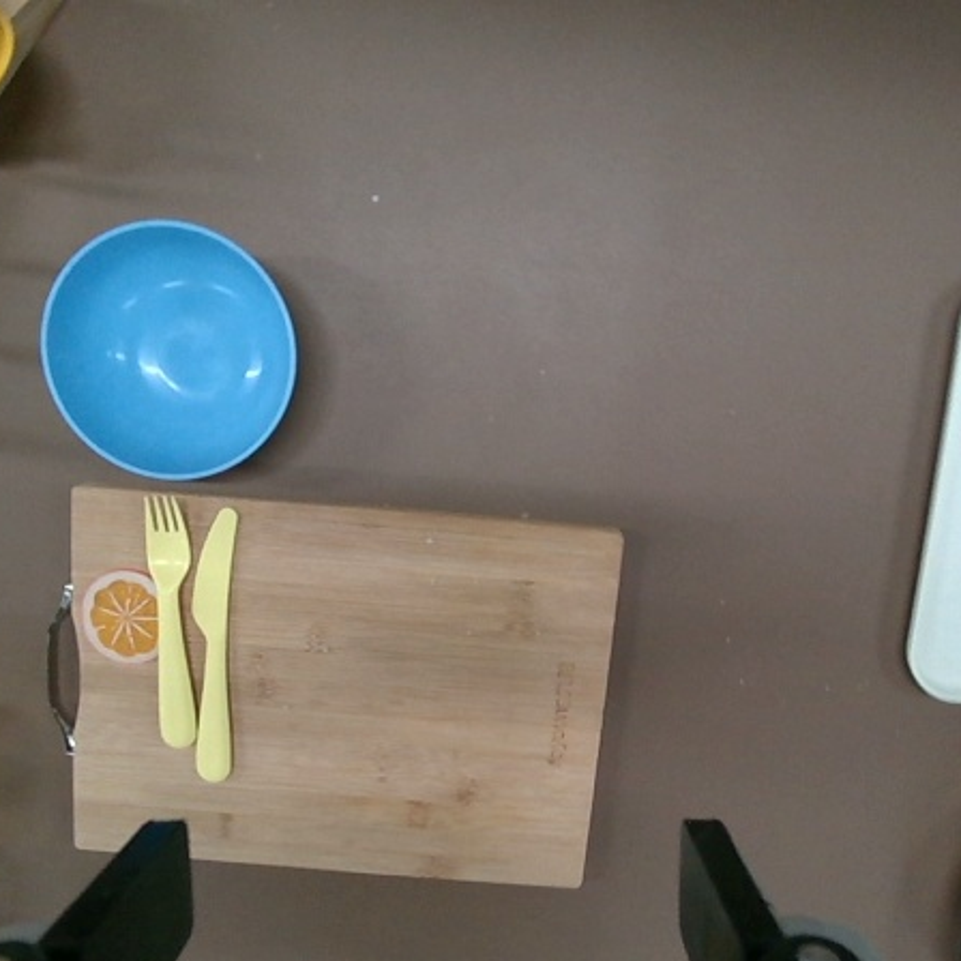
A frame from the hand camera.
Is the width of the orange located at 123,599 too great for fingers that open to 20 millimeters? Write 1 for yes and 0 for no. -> 1
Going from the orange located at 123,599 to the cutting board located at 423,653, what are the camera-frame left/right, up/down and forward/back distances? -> right: 180 millimeters; down: 33 millimeters; forward: 10 millimeters
